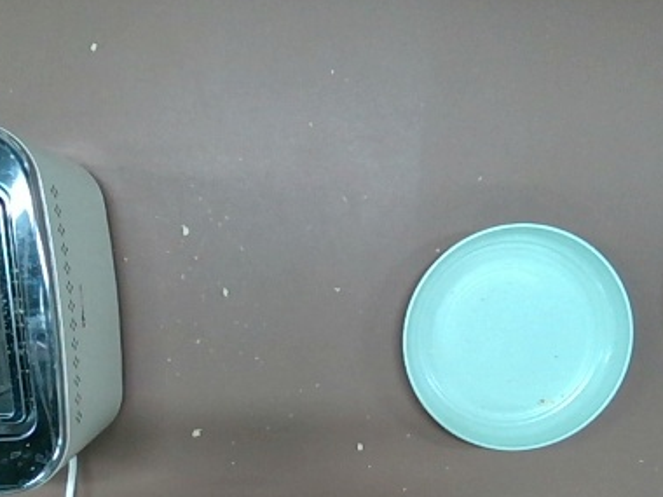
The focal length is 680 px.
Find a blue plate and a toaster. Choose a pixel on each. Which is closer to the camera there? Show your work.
Blue plate: at (519, 321), depth: about 59.7 cm
Toaster: at (6, 217), depth: about 43.0 cm
Depths: 43.0 < 59.7
Closer to the camera: toaster
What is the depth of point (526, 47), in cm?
57.4
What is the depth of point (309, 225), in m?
0.60
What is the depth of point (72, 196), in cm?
49.6
